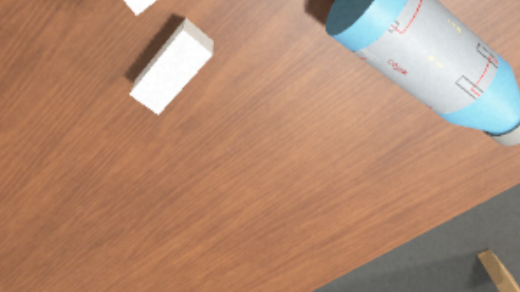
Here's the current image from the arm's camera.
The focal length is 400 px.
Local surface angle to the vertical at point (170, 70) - 90 deg
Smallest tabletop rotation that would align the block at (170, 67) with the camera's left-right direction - 46 deg
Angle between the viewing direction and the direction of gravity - 35 deg
